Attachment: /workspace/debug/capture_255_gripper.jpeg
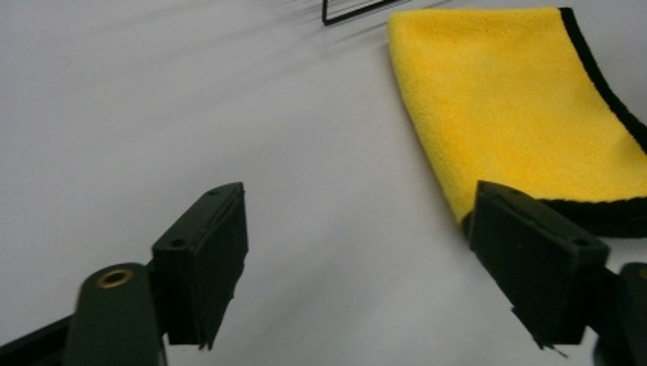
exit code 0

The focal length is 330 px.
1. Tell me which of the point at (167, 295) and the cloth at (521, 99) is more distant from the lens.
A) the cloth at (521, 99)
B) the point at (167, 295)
A) the cloth at (521, 99)
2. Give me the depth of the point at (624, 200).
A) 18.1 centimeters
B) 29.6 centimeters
A) 18.1 centimeters
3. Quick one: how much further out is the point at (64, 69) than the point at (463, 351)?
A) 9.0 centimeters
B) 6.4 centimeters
A) 9.0 centimeters
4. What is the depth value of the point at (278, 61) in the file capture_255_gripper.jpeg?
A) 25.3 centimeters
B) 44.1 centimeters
A) 25.3 centimeters
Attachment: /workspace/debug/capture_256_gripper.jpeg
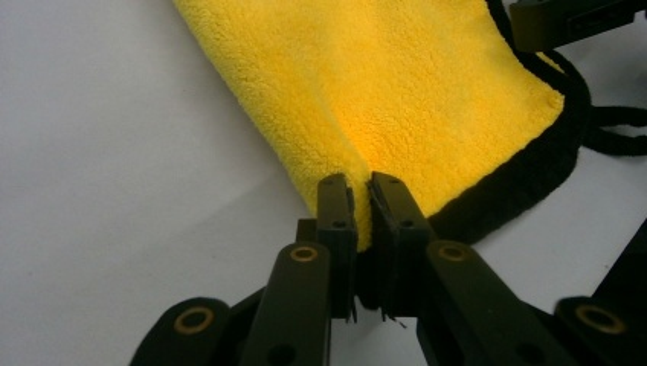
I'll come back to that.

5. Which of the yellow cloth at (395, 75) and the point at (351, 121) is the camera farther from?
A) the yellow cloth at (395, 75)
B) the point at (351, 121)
A) the yellow cloth at (395, 75)
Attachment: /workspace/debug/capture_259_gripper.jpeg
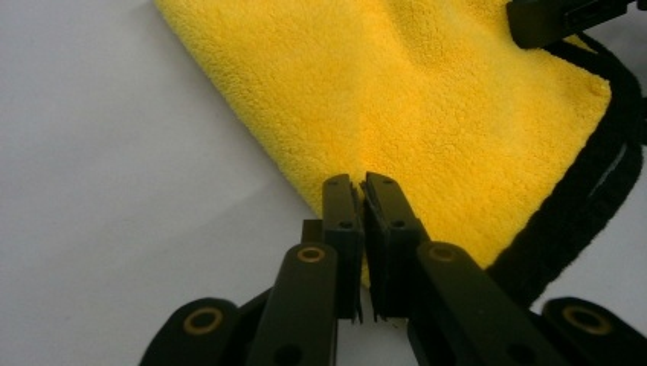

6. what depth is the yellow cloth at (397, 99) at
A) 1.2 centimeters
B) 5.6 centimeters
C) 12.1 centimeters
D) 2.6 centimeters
C) 12.1 centimeters
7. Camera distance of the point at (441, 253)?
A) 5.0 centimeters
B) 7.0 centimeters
B) 7.0 centimeters
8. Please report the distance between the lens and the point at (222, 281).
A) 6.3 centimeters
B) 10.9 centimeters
B) 10.9 centimeters
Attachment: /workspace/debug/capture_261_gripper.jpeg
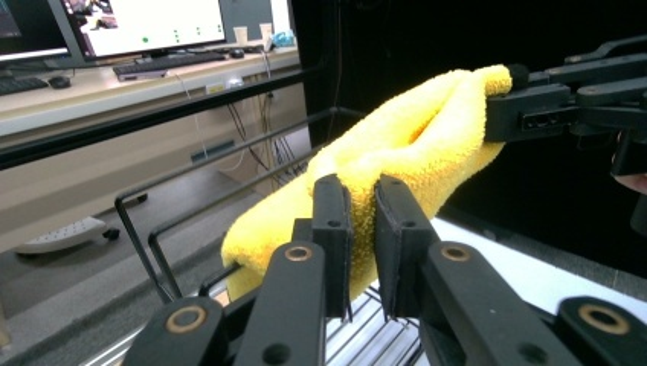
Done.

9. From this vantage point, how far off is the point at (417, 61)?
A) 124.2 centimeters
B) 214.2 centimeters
A) 124.2 centimeters
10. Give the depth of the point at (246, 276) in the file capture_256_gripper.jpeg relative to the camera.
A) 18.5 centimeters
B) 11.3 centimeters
B) 11.3 centimeters
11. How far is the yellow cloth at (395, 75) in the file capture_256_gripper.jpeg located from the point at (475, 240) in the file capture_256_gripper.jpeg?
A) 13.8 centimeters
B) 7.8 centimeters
B) 7.8 centimeters
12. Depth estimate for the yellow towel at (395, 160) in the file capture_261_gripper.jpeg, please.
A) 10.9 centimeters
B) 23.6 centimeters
A) 10.9 centimeters
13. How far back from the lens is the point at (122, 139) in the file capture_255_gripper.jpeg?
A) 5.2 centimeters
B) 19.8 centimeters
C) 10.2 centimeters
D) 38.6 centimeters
B) 19.8 centimeters
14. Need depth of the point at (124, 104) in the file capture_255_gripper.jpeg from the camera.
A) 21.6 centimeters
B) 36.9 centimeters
A) 21.6 centimeters
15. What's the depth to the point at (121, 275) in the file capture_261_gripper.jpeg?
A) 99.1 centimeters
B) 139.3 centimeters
B) 139.3 centimeters
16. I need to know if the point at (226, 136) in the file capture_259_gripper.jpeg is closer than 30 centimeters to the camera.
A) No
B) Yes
B) Yes
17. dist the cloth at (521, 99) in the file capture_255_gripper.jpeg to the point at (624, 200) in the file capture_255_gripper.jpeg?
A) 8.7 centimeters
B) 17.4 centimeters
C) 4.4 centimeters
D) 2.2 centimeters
A) 8.7 centimeters
